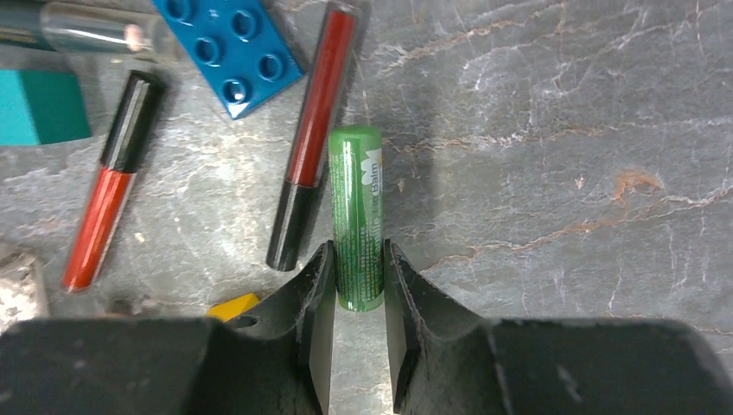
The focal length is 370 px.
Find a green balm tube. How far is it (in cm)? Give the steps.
Position in the image: (354, 142)
Edge pixels: (354, 125), (358, 310)
Apparent size = √((358 - 354)² + (310 - 125)²) = 185 px
Actual size ≈ 6.6 cm
Distance = focal length · actual size / apparent size = 370 · 6.6 / 185 = 13.2 cm
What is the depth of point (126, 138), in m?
0.14
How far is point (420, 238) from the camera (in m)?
0.16
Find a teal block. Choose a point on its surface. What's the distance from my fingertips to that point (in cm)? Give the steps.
Where the fingertips would meet: pixel (360, 250), depth ≈ 15.0 cm
Teal block: pixel (41, 101), depth ≈ 13.0 cm
Forward = object depth - fingertip depth = 13.0 - 15.0 = -2.0 cm
Right of the fingertips ≈ -11.2 cm
Down from the fingertips ≈ -5.4 cm
Distance = √(forward² + right² + down²) = √((-2.0)² + (-11.2)² + (-5.4)²) = 12.6 cm
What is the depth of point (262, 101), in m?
0.14
